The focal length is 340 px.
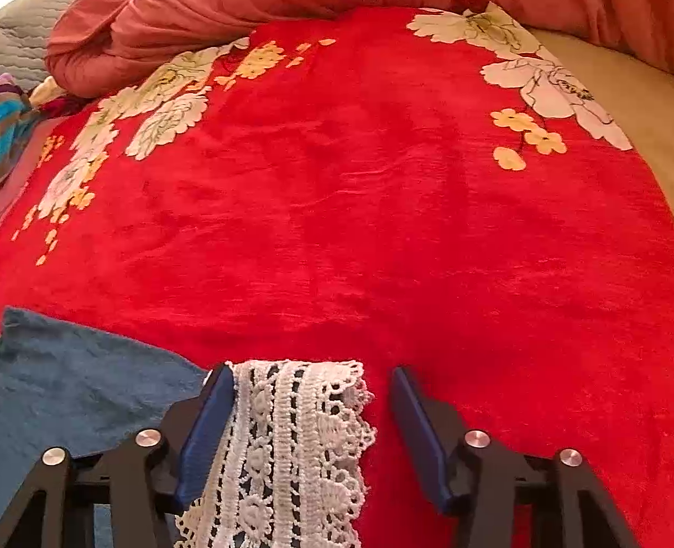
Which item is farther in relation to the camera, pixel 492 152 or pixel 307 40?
pixel 307 40

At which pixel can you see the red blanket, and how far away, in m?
(371,228), 0.153 m

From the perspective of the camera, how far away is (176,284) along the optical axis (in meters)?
0.18

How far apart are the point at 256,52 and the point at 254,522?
1.403 feet

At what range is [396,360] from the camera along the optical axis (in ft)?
0.39

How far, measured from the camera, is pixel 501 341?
106 millimetres

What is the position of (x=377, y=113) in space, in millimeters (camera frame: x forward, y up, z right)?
(205, 105, 28)

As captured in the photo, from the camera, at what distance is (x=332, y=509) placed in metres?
0.08

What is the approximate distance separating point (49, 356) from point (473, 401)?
0.790 feet

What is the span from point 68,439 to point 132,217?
17.5 centimetres

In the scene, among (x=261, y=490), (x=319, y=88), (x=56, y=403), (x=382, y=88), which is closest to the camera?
(x=261, y=490)

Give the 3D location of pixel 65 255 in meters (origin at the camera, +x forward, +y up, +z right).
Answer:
(0.236, 0.020, -0.246)

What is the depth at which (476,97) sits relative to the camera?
18.4cm

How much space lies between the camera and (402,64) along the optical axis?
236 mm

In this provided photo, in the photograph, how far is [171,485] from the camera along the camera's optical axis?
0.06 metres

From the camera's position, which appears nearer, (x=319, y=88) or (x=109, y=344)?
(x=109, y=344)

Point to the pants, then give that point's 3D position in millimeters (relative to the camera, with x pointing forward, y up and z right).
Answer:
[62,394], at (140, -70, -160)

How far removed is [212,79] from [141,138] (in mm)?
111

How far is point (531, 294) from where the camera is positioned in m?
0.11
